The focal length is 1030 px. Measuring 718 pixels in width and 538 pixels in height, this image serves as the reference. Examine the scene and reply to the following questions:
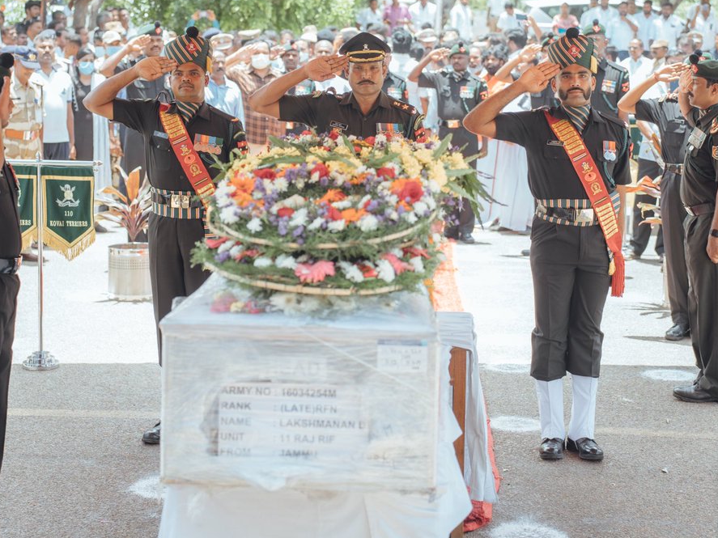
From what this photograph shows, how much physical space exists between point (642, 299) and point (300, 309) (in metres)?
6.78

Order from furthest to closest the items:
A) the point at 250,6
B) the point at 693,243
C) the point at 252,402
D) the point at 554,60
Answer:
the point at 250,6
the point at 693,243
the point at 554,60
the point at 252,402

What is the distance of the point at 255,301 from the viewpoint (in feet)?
11.0

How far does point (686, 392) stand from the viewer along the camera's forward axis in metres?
6.32

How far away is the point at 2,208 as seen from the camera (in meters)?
3.94

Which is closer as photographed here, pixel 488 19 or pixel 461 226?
pixel 461 226

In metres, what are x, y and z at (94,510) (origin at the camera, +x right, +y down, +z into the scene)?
(-1.16, 1.06, 4.52)

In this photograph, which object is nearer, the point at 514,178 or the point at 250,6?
the point at 514,178

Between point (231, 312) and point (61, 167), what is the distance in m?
4.92

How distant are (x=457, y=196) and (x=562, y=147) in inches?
48.7

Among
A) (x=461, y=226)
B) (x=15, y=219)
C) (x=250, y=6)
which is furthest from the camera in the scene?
(x=250, y=6)

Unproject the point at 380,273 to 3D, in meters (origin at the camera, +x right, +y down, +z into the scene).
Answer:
(0.07, 0.01, 3.29)

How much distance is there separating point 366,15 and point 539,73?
67.7 ft

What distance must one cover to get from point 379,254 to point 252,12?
803 inches

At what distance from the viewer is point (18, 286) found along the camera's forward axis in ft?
13.5

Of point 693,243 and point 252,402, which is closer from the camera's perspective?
point 252,402

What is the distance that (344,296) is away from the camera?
333 cm

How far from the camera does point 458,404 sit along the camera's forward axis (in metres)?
4.26

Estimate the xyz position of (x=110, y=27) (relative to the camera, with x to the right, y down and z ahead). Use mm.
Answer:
(-4058, -3953, 16815)

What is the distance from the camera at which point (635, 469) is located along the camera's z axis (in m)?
5.13

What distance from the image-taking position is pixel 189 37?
5251 millimetres

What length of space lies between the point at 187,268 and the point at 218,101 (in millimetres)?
6860

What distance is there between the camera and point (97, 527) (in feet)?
14.3
